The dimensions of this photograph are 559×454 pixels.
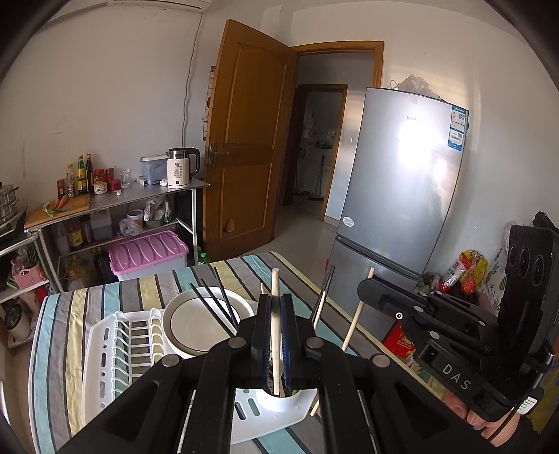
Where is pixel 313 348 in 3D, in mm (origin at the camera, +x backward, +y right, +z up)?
(-75, 14, -40)

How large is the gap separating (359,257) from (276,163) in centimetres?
120.2

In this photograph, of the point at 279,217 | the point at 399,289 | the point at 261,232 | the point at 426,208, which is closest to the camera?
the point at 399,289

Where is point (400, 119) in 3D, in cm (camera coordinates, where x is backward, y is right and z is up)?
(-67.8, 51.7, 52.3)

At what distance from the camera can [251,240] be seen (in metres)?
2.003

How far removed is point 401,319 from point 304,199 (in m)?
3.660

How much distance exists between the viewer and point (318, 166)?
377.9 centimetres

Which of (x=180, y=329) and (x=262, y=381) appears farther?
(x=180, y=329)

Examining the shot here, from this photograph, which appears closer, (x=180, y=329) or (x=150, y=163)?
(x=180, y=329)

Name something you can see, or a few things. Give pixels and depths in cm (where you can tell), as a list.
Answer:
- upright wooden chopstick (275,335)
- open wooden door (248,140): 147.4 cm
- white utensil cup (280,402): 23.4 cm
- pink box (149,251): 122.5 cm
- white bowl (199,325): 33.5 cm
- striped cloth (63,314)

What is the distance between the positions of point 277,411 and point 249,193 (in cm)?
164.2

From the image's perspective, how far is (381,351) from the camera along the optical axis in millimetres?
380

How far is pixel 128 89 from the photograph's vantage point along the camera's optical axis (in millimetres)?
901

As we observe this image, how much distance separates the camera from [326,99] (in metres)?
2.632

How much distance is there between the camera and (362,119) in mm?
797

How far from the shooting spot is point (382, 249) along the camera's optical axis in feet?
2.998

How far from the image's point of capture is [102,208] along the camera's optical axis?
0.830 metres

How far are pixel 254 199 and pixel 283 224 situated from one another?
3.294 feet
